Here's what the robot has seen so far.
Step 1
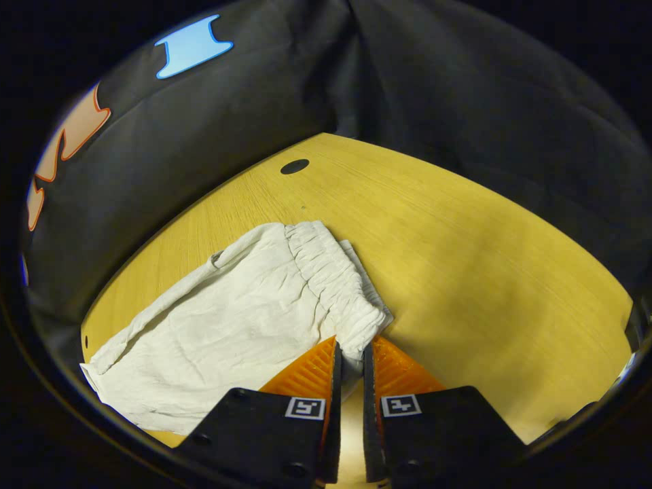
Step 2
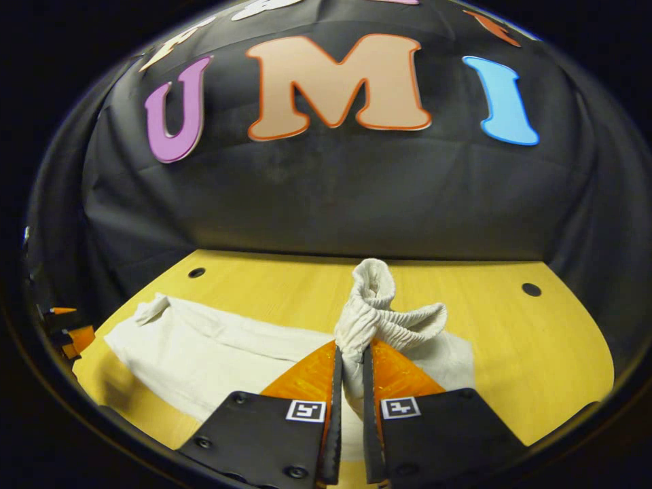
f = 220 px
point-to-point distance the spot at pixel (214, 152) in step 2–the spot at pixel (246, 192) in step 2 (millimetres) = 167
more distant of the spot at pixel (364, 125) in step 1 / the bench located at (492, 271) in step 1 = spot at pixel (364, 125) in step 1
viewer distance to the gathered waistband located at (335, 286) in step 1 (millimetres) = 161
